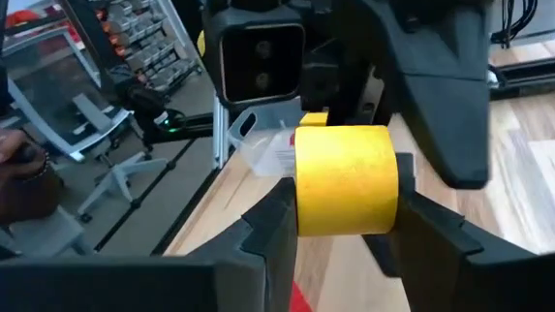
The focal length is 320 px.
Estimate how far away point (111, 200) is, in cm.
225.7
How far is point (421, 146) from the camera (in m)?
0.089
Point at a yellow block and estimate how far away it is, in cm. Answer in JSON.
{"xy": [345, 156], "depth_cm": 9.3}
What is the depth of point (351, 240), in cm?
34.1
